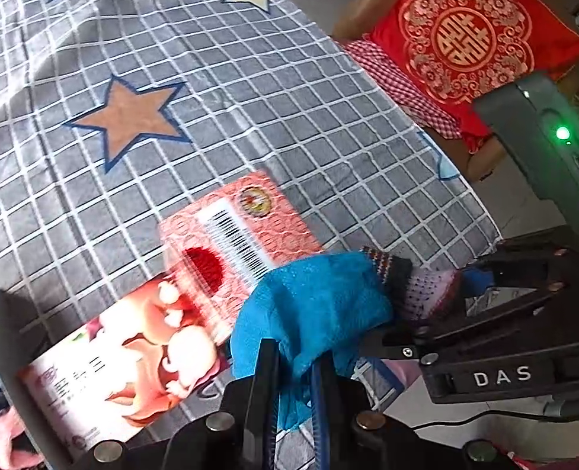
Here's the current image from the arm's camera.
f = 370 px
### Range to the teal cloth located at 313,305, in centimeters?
12.6 centimeters.

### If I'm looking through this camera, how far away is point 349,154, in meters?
0.458 meters.

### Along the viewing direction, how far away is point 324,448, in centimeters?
Looks like 7.1 centimeters.

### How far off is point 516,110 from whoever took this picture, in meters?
0.091 meters, roughly.

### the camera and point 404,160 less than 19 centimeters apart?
no

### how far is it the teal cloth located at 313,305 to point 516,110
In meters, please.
The distance is about 0.094 meters.

